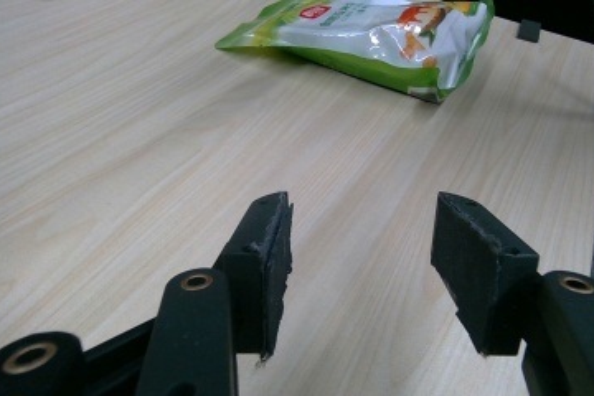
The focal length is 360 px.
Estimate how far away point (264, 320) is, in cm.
7.4
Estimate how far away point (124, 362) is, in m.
0.063
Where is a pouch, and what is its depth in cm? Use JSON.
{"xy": [370, 33], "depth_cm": 26.9}
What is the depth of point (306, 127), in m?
0.248
